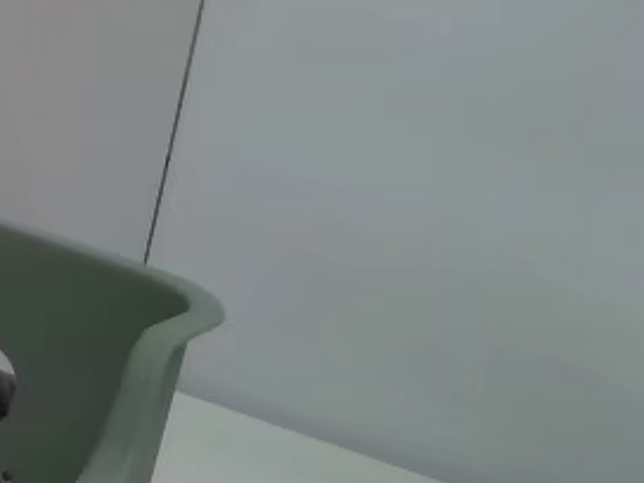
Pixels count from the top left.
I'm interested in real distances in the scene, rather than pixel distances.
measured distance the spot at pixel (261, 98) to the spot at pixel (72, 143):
155 millimeters
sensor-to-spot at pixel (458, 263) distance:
939 millimeters
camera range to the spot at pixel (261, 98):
968 millimeters
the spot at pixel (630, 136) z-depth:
901 millimeters
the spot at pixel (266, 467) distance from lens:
875 millimeters
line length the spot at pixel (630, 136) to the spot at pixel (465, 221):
117 millimeters
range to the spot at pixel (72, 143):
862 millimeters
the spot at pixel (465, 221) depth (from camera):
935 millimeters
